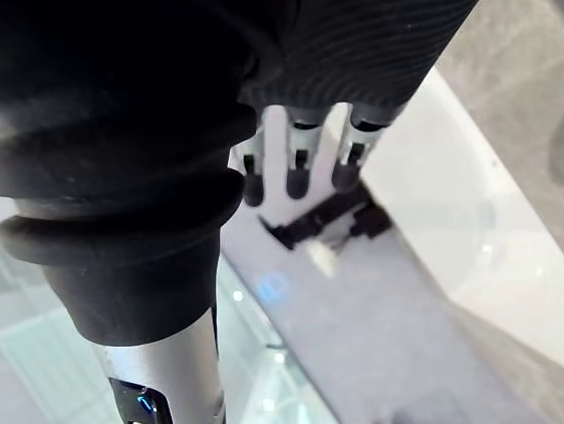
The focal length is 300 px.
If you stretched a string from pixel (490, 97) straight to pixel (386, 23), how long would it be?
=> 9.8 centimeters
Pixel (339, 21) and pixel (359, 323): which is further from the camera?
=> pixel (359, 323)
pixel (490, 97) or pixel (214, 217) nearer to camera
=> pixel (214, 217)
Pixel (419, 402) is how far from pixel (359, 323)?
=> 19.2 centimeters
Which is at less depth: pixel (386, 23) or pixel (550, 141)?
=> pixel (386, 23)
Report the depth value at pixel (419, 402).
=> 58.0 centimeters
